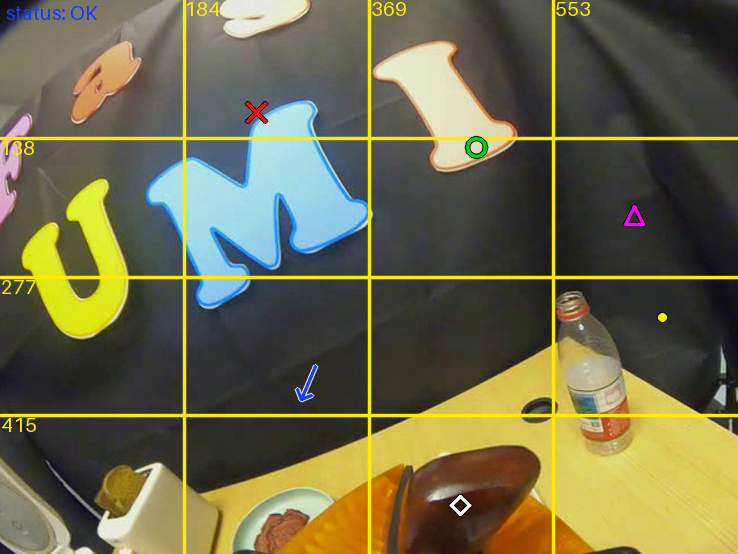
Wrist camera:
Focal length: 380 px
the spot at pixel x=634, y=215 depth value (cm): 53.3
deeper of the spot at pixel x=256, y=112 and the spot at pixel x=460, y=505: spot at pixel x=256, y=112
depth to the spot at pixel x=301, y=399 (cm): 63.3
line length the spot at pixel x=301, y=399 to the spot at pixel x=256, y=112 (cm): 60.1
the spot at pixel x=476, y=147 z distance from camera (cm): 59.4
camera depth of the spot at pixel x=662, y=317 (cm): 53.4
